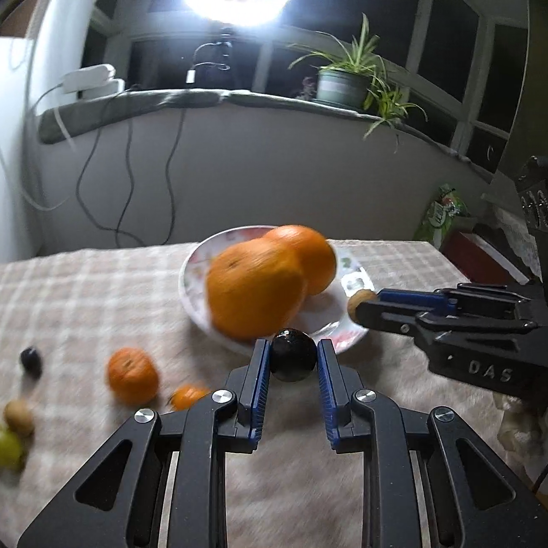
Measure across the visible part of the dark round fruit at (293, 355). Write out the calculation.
True span ≈ 2.4 cm
Edge pixels: (293, 329), (293, 381)
Span in the image = 381 − 329 = 52 px
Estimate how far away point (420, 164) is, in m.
0.676
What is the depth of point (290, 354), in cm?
10.7
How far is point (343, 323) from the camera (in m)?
0.216
